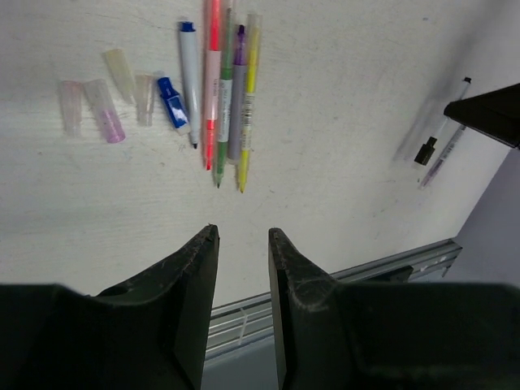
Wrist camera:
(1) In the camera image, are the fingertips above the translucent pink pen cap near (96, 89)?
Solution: no
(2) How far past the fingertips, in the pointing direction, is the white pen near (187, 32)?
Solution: 12.5 centimetres
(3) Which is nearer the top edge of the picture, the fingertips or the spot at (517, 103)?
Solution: the spot at (517, 103)
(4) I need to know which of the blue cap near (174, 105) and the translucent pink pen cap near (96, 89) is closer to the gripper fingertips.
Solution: the blue cap
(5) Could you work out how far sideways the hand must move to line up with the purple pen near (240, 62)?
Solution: left 0.5 centimetres
